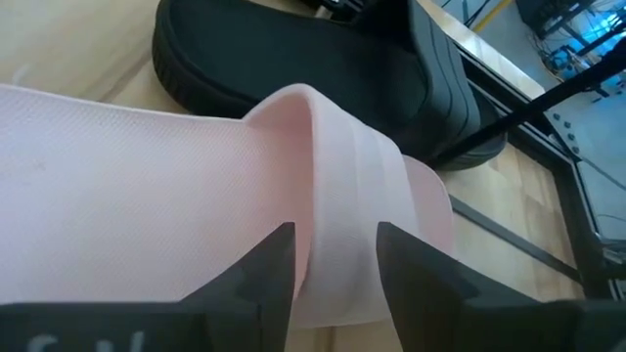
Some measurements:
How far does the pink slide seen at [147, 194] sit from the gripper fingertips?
around 9.4 centimetres

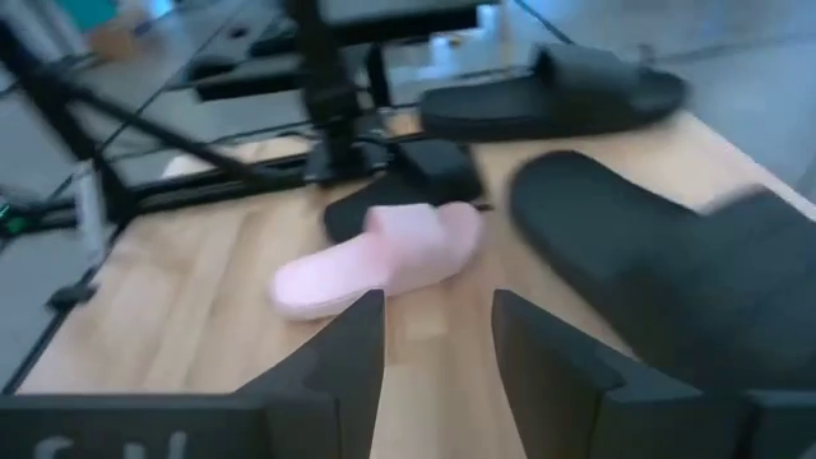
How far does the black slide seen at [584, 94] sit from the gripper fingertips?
around 30.4 centimetres

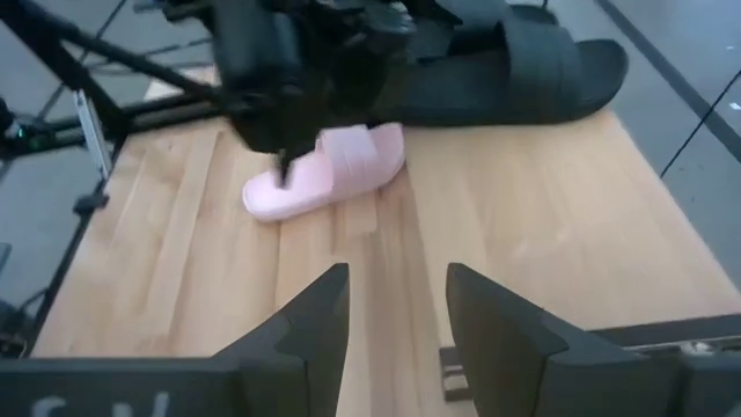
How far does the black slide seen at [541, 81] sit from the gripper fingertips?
around 30.2 centimetres

